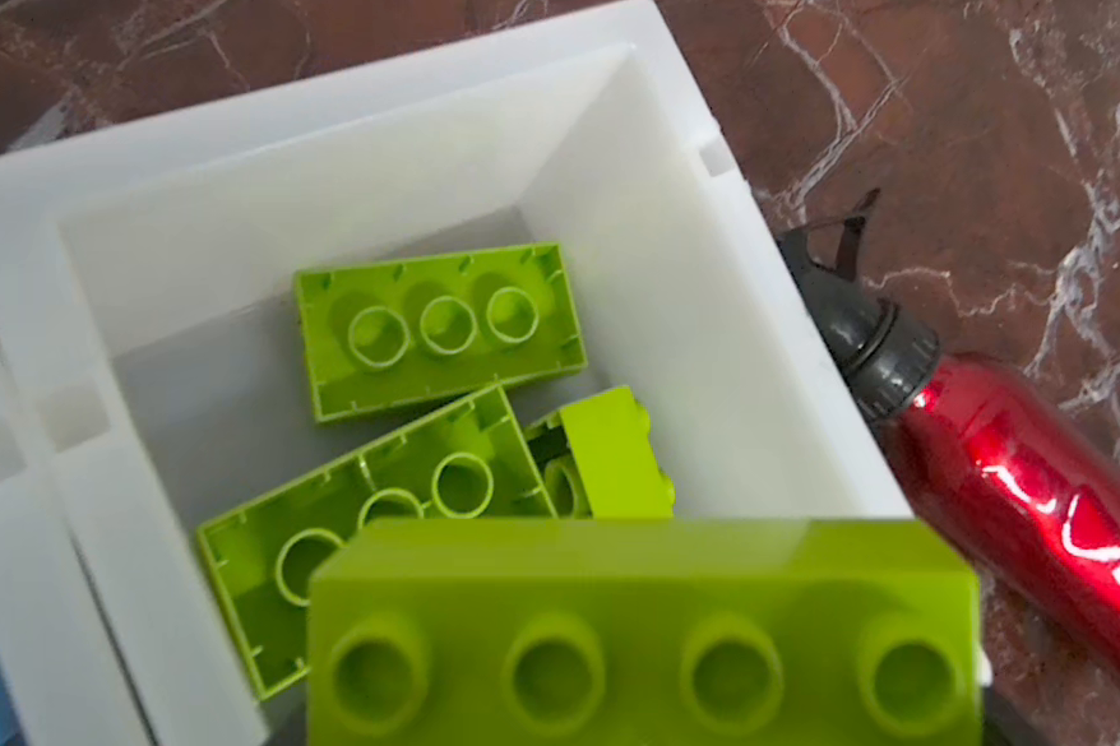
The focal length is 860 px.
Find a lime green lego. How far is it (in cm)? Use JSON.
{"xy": [647, 721], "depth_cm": 7.8}
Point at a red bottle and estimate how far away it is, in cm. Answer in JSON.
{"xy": [1077, 536], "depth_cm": 23.2}
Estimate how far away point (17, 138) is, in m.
0.187
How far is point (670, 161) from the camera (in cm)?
17.2
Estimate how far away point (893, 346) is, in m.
0.233
